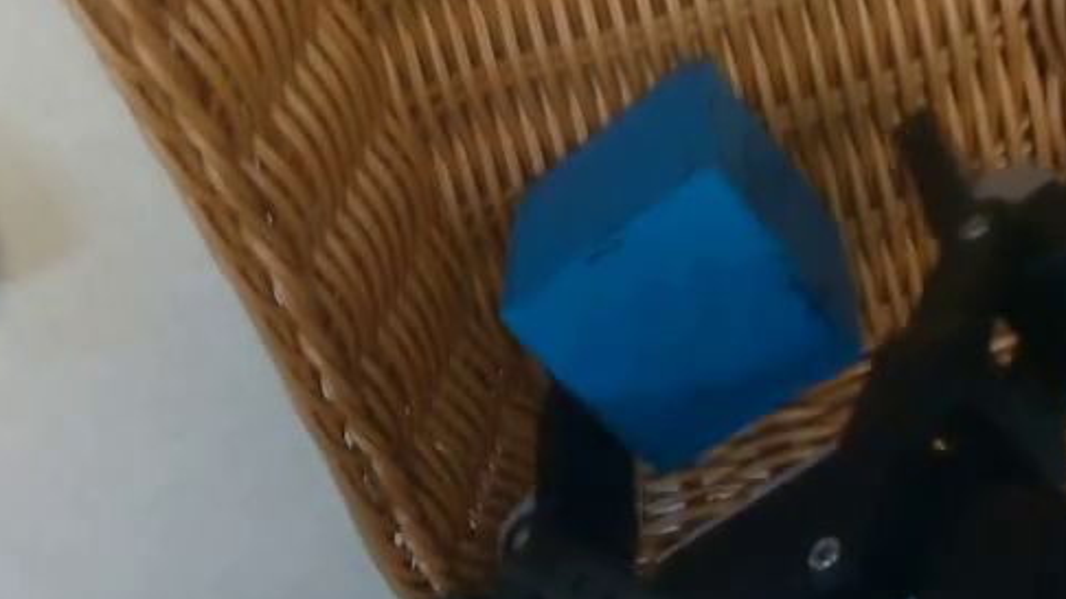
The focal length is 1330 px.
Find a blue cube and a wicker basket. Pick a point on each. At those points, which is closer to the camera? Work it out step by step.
Blue cube: at (681, 286), depth ≈ 23.9 cm
Wicker basket: at (354, 93), depth ≈ 26.4 cm
Comparison: 23.9 < 26.4
Closer to the camera: blue cube
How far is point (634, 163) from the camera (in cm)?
25.1
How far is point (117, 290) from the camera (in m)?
0.325
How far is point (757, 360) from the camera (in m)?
0.248
